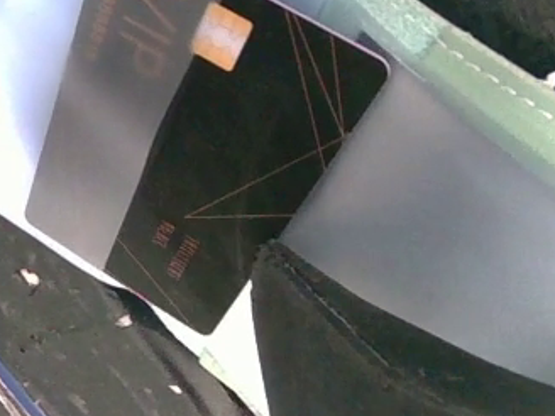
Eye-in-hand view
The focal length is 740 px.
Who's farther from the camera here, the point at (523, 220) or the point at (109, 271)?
the point at (109, 271)
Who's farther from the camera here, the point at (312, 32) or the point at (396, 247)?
the point at (396, 247)
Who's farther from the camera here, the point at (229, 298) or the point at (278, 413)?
the point at (229, 298)
